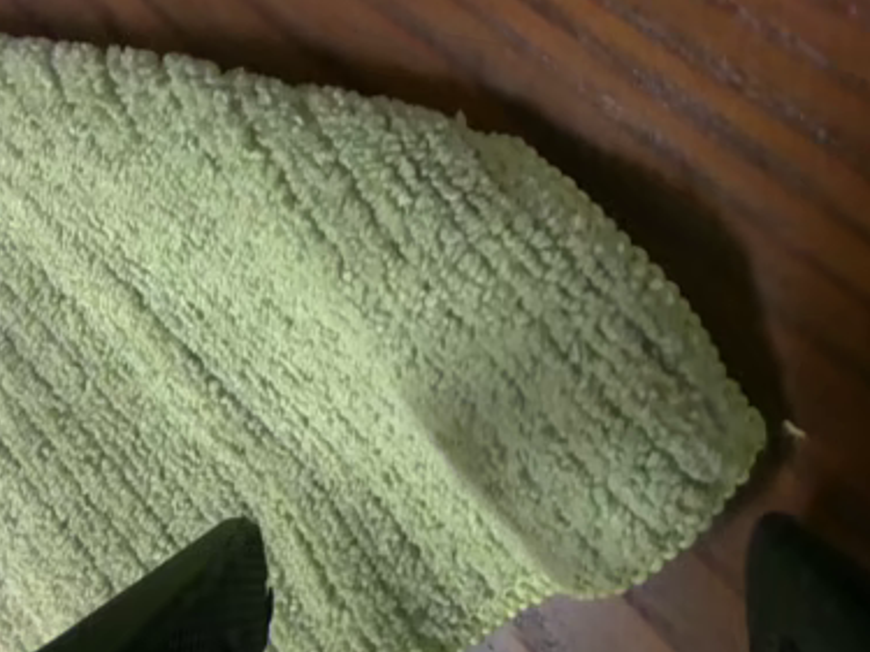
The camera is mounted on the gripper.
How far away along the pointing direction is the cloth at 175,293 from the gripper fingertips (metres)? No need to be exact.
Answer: 0.04 m
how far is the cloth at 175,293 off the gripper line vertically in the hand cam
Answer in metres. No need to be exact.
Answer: 0.02 m up
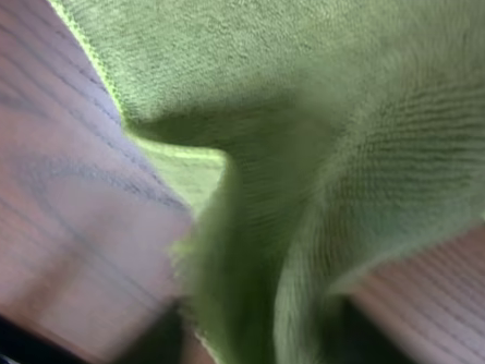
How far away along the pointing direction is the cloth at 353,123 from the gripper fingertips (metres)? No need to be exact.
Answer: 0.04 m
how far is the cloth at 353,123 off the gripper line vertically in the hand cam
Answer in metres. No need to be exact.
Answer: 0.04 m up
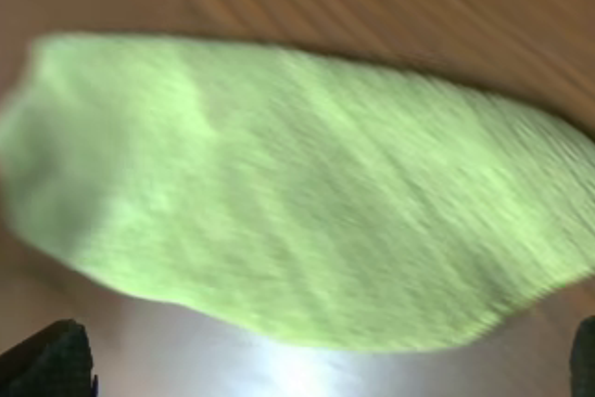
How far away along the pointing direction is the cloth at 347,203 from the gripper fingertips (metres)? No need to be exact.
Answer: 0.17 m
